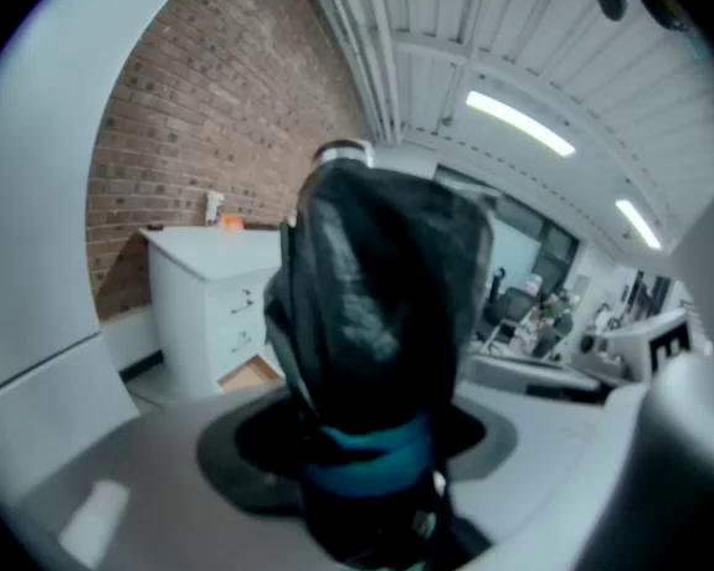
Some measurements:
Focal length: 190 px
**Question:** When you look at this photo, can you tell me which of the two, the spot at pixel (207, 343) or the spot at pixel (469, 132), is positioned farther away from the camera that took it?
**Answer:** spot at pixel (469, 132)

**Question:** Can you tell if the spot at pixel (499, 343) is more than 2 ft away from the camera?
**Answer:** Yep

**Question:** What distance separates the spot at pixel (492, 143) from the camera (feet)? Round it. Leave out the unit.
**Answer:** 7

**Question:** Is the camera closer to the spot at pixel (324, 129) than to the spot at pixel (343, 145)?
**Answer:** Nope

